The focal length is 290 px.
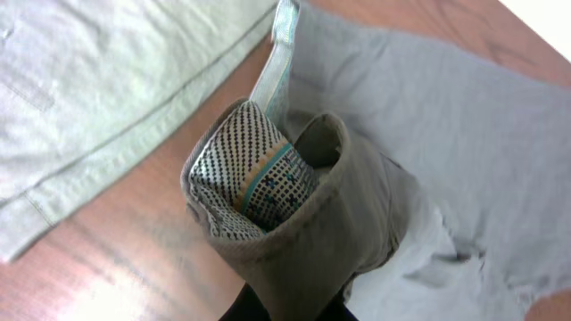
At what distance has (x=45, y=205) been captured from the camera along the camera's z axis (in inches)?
8.83

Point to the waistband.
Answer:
[294, 234]

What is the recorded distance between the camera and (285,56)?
0.309m

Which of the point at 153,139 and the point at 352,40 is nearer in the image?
the point at 153,139

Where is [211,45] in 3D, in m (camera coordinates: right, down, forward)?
(-0.077, -0.117, 0.292)

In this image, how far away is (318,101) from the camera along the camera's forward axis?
1.053 feet

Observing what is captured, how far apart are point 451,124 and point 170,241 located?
35.7 centimetres

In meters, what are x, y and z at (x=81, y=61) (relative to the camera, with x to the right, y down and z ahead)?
(-0.183, -0.089, 0.254)

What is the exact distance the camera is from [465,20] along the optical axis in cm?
42.6

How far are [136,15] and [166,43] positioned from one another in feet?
0.127

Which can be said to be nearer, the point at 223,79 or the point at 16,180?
the point at 16,180

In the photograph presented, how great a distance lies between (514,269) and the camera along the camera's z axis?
1.072 ft

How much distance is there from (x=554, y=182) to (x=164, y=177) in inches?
19.98

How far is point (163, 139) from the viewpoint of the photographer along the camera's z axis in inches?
10.50

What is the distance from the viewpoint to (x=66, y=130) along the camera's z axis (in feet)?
0.783

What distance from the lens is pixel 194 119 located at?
0.922ft

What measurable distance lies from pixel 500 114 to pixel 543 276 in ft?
0.697

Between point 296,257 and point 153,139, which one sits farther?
point 153,139
